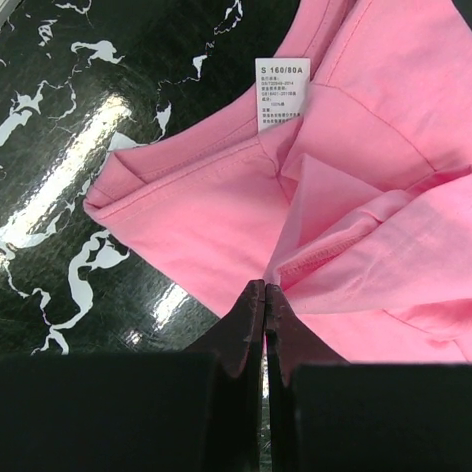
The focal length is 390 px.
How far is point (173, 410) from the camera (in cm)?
3.2
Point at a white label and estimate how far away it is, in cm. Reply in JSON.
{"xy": [282, 77], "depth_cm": 21.3}
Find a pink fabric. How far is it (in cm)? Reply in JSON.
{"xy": [408, 215], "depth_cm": 21.4}
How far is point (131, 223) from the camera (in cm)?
20.8
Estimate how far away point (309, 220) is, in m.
0.204
